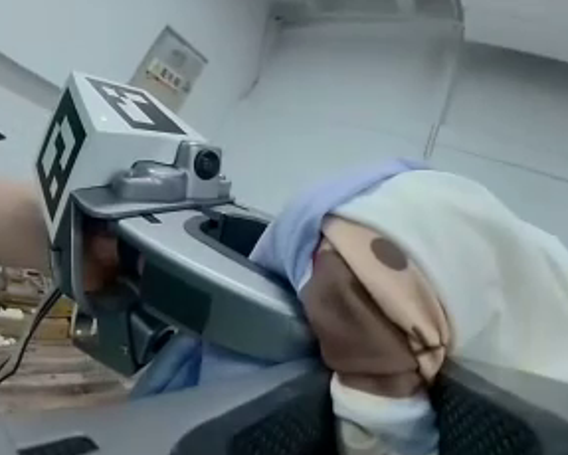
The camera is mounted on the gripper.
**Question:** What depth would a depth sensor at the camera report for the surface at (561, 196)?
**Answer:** approx. 1.13 metres

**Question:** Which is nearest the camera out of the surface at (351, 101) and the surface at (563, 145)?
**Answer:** the surface at (563, 145)

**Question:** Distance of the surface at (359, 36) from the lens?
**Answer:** approx. 2.10 metres

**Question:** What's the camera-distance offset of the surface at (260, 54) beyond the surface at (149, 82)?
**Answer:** approx. 0.48 metres

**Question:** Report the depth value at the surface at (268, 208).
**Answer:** approx. 2.20 metres

